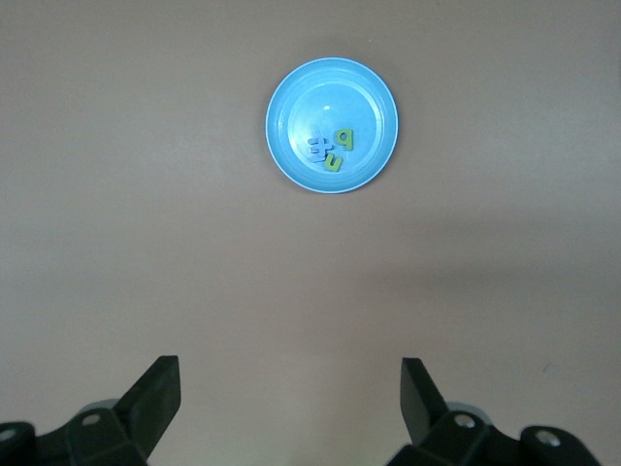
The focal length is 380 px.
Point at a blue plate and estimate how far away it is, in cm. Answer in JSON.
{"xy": [331, 121], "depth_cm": 58.1}
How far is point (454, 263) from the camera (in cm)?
60.6
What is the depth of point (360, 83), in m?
0.56
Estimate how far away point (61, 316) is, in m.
0.67
